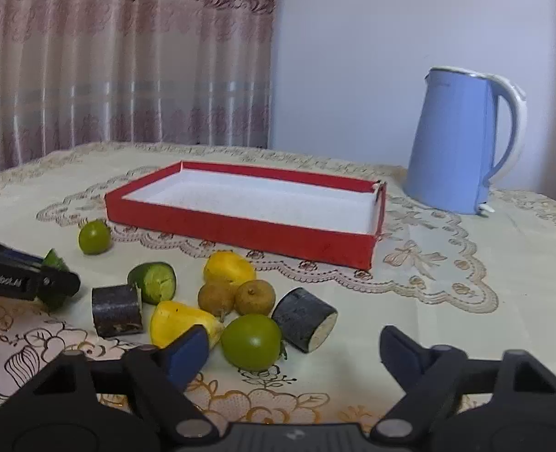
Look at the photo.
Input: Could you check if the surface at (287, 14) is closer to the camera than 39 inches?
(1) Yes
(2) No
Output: 2
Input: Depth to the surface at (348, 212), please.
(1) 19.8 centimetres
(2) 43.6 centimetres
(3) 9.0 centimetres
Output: 2
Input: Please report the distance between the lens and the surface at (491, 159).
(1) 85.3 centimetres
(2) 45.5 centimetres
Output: 2
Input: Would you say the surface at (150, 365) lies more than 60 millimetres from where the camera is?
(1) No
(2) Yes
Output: 2
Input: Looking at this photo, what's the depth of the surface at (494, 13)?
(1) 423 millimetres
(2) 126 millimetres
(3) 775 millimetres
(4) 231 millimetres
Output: 3
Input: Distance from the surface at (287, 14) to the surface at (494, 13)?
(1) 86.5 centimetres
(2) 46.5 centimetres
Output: 1
